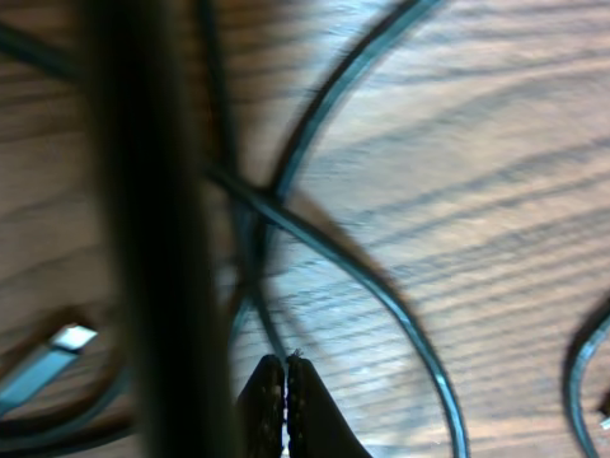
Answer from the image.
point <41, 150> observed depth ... 3.4 inches
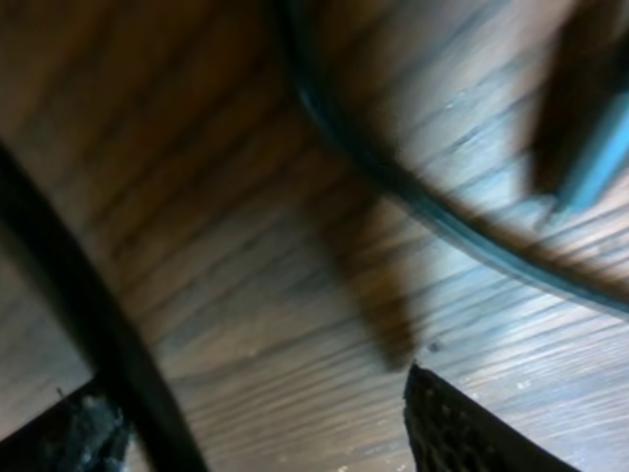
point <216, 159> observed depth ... 2.5 inches
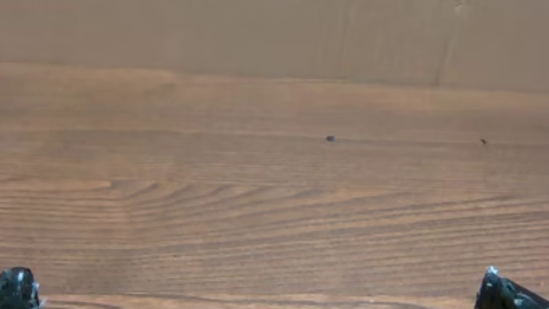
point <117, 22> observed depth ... 22.5 inches
